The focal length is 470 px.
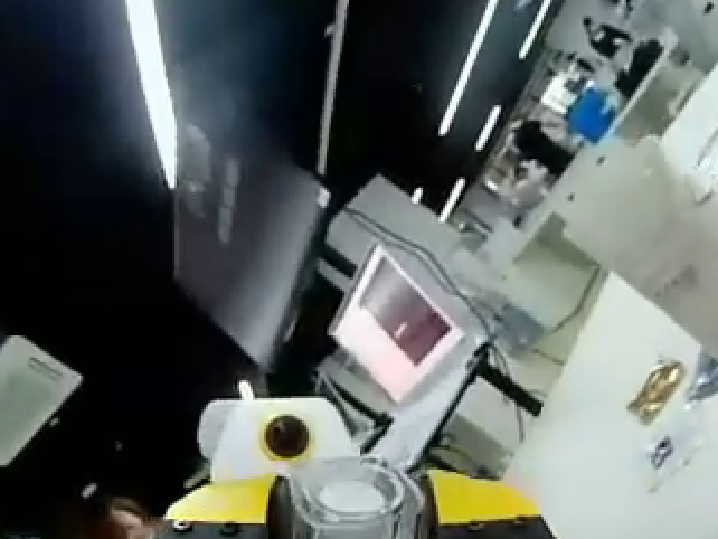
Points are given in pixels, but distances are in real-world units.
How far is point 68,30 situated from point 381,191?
3832mm

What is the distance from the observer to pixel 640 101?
2256 mm

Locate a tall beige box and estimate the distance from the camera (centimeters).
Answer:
[654, 224], 14.2 centimeters

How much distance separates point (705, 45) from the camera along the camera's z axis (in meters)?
1.42

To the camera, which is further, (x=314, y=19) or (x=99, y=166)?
(x=314, y=19)

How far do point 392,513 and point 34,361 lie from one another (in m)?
3.00

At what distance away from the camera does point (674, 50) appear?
1.77m

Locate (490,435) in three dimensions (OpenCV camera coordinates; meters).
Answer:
(0.634, 0.796, 2.120)

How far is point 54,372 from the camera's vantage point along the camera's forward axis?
8.252 ft

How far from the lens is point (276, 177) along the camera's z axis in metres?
0.71

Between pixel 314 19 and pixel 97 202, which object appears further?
pixel 314 19

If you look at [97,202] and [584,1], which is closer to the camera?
[97,202]

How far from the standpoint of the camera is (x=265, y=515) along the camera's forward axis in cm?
8.5

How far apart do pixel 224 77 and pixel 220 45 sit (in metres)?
0.24

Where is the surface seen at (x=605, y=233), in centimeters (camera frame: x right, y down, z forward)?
(9.3, -1.3, 16.1)

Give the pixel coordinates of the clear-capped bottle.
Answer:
(350, 528)

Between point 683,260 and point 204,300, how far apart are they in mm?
1144

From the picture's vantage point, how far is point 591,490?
0.35 metres

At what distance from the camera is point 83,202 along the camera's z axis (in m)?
2.35
